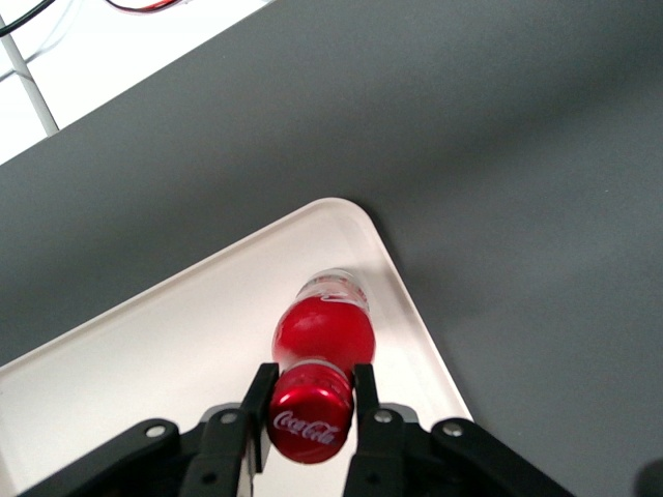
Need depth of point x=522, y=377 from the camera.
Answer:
Around 0.286m
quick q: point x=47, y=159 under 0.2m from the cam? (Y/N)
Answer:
N
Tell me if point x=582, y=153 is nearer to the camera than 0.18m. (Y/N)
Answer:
N
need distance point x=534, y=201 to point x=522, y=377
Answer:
Around 0.128m
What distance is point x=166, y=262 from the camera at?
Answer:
Around 0.311m
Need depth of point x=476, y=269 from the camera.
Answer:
Around 0.291m
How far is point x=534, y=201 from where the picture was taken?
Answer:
Around 0.288m
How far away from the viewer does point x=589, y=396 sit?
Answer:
Around 0.282m
